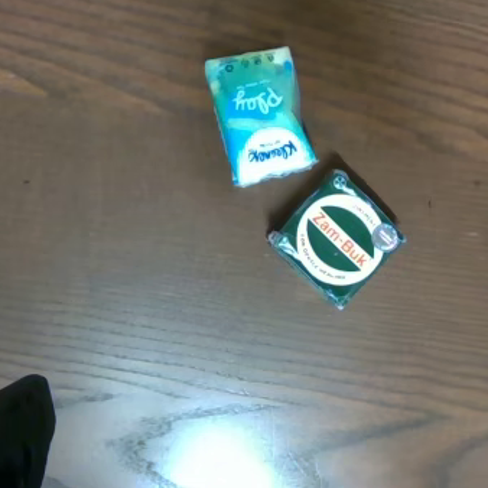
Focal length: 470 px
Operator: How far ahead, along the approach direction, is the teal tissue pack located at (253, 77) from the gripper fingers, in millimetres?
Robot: Around 217 mm forward.
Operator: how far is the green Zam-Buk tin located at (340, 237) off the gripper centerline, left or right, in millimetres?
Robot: Looks like 38 mm right.
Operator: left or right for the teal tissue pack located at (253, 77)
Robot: Hmm, left.
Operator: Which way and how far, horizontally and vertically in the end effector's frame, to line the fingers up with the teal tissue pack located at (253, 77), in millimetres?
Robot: It's 15 mm left and 36 mm up.
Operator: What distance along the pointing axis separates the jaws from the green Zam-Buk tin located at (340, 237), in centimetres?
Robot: Roughly 19.0 cm.
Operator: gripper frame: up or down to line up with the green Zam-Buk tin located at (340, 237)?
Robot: Go down.
